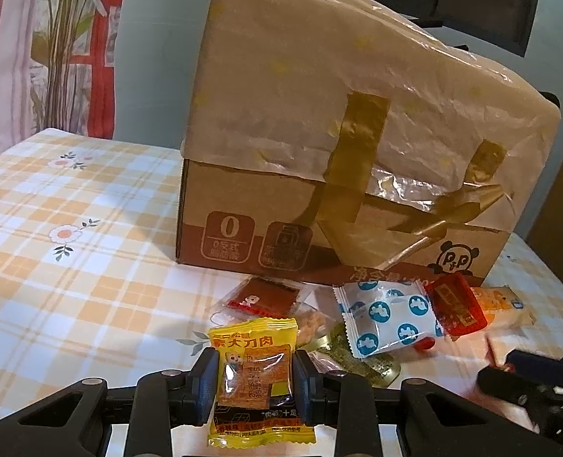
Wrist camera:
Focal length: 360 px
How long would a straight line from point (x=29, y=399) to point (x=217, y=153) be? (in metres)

0.191

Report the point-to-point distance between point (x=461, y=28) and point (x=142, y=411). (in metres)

1.725

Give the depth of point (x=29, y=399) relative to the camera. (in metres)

0.142

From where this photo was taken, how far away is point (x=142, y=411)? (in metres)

0.072

